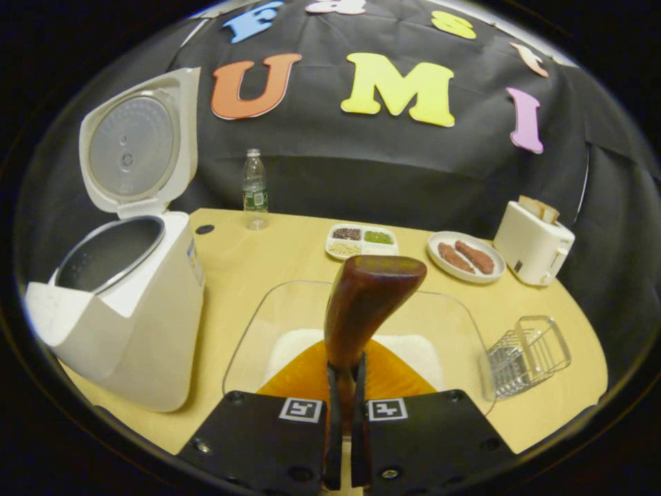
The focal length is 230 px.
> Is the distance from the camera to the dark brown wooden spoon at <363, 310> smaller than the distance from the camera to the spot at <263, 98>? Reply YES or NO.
YES
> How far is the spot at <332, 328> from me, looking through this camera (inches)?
Close to 3.5 inches.
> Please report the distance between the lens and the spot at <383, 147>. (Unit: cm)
Its depth is about 56.0 centimetres.
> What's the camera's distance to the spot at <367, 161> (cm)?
The spot at <367, 161> sits about 58.2 centimetres away.
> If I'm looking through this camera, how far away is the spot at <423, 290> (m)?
The camera is 0.358 metres from the spot at <423, 290>.
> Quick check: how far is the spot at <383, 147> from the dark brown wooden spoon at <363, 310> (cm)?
approx 61.5 centimetres
